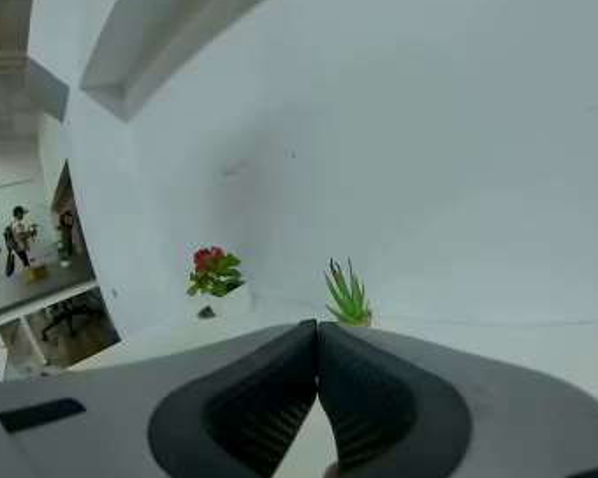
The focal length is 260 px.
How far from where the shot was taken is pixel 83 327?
2.549 meters

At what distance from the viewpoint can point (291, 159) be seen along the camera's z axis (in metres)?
0.435

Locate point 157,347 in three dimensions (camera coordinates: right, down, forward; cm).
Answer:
(-27.5, 21.8, 48.9)

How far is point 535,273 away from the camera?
26.7 cm

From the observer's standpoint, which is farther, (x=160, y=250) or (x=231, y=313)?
(x=160, y=250)

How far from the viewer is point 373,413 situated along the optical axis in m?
0.079

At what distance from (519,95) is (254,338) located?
0.347 metres

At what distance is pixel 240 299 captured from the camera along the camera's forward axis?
52.1 centimetres

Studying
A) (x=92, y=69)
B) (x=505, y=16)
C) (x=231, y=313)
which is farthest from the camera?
(x=92, y=69)

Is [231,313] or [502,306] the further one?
[231,313]

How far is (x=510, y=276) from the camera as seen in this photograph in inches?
11.32

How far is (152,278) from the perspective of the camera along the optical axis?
0.986m

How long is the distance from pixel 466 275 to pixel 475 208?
0.093 meters

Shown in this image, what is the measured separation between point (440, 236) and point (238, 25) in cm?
52.6

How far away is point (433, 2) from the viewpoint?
0.738 ft

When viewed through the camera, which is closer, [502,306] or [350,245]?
[502,306]

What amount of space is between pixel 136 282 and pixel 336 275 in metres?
0.895

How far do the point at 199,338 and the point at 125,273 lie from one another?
622mm

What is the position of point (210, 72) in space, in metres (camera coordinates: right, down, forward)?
(-0.202, -0.357, 0.496)

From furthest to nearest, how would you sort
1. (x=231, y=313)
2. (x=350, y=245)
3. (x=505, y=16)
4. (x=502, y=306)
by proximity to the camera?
1. (x=231, y=313)
2. (x=350, y=245)
3. (x=502, y=306)
4. (x=505, y=16)

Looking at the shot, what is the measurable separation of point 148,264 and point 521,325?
110.6 centimetres

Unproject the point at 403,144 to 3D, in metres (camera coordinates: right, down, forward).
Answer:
(0.138, -0.121, 0.318)

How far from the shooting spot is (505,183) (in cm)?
25.8
